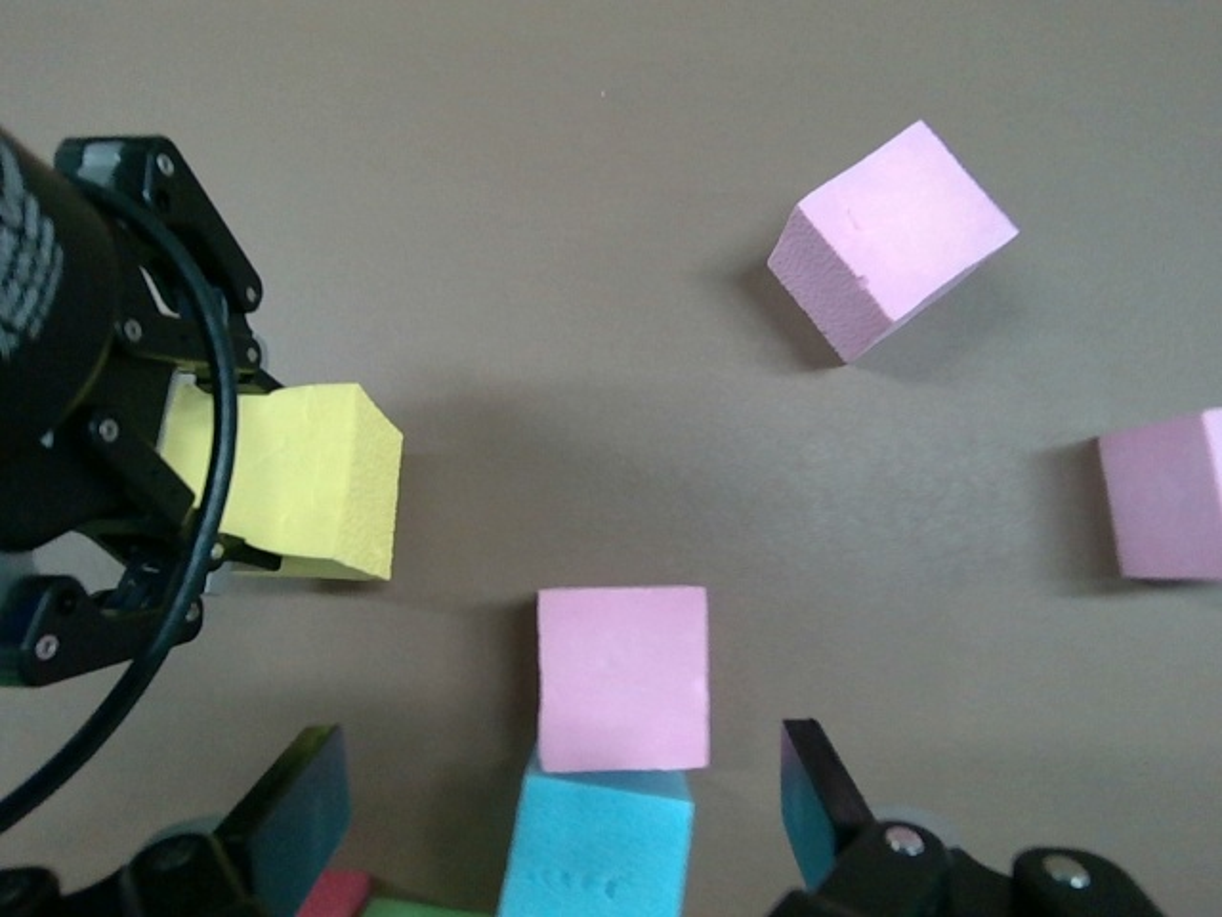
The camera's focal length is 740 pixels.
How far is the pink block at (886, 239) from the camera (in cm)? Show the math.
True span ≈ 6.1 cm
Edges: (836, 177), (934, 299)
Apparent span = √((934 - 836)² + (299 - 177)²) = 156 px
Depth = focal length · true span / apparent span = 740 · 6.1 / 156 = 28.9 cm
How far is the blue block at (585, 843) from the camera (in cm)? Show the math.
True span ≈ 5.8 cm
Edges: (515, 836), (687, 854)
Apparent span = √((687 - 515)² + (854 - 836)²) = 173 px
Depth = focal length · true span / apparent span = 740 · 5.8 / 173 = 24.8 cm
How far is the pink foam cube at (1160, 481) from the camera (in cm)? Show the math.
True span ≈ 6.3 cm
Edges: (1160, 423), (1160, 577)
Apparent span = 577 - 423 = 154 px
Depth = focal length · true span / apparent span = 740 · 6.3 / 154 = 30.3 cm
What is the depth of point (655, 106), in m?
0.352
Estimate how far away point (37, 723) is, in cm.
30.6
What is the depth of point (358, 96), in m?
0.352
